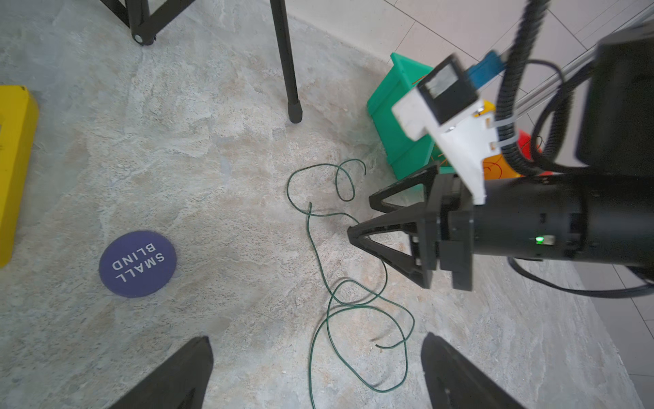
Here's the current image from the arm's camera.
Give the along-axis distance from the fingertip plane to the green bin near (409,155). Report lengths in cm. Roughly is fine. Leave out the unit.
26
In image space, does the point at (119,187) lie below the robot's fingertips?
No.
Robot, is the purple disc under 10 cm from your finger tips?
No.
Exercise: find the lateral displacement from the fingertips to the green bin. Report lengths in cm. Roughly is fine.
13 to the right
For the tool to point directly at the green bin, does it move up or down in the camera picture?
up
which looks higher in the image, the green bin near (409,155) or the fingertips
The green bin near (409,155).
